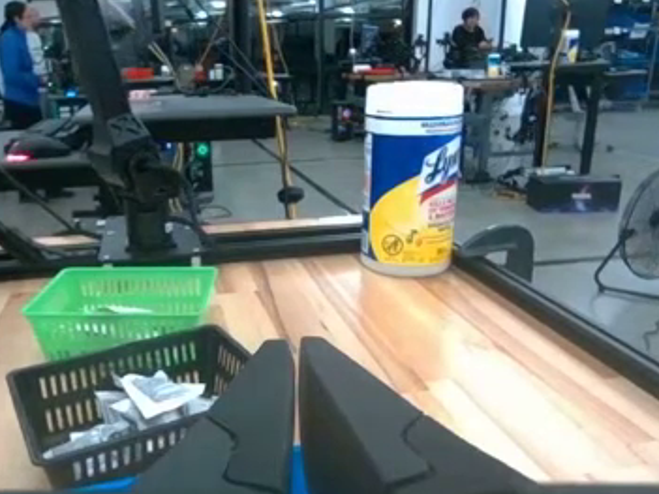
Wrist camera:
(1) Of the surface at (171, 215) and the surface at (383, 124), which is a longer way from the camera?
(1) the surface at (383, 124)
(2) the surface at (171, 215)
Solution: (2) the surface at (171, 215)
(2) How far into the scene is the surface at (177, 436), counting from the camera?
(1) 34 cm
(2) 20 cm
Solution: (1) 34 cm
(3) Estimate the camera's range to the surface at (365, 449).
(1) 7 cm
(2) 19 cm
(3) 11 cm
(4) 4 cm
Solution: (1) 7 cm
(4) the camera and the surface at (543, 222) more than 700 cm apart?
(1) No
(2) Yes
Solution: (1) No
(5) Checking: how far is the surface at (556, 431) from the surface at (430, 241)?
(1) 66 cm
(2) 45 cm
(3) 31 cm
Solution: (3) 31 cm
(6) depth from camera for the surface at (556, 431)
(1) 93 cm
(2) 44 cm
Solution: (2) 44 cm
